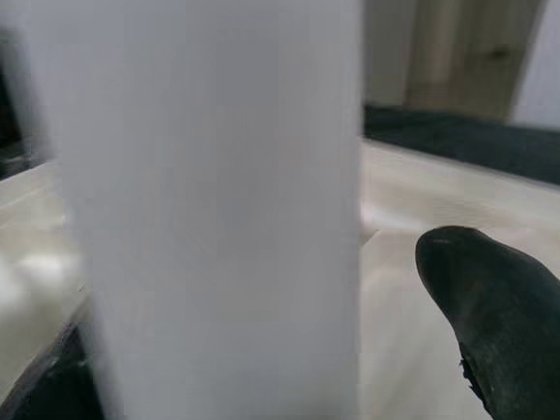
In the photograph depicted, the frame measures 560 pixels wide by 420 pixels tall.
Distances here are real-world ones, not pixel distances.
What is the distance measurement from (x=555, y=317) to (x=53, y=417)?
81 millimetres

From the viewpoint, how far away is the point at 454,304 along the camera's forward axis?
79 mm

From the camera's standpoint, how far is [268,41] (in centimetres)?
4.9

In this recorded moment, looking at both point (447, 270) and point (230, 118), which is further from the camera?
point (447, 270)

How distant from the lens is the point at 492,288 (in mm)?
70

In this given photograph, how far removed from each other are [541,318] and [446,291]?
21mm

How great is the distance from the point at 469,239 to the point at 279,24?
0.06m

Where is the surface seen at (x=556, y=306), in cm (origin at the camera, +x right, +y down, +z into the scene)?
(4.4, 1.5, 6.2)

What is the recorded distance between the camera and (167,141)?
5.2 cm

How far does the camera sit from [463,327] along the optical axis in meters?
0.07

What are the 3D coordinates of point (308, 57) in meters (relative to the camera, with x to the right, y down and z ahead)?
(0.003, -0.019, 0.049)

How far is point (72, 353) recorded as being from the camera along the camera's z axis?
63mm

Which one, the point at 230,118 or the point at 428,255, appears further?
the point at 428,255

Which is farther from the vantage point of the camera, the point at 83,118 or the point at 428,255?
the point at 428,255

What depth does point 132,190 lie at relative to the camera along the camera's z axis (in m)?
0.05

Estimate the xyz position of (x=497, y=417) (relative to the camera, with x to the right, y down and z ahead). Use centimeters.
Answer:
(4.0, 3.8, 7.1)

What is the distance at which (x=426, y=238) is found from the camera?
0.10 metres

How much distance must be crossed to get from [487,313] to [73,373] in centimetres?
7.1

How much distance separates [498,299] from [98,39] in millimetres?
74

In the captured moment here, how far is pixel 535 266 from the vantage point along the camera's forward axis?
0.07 m

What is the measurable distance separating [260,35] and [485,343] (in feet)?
0.21
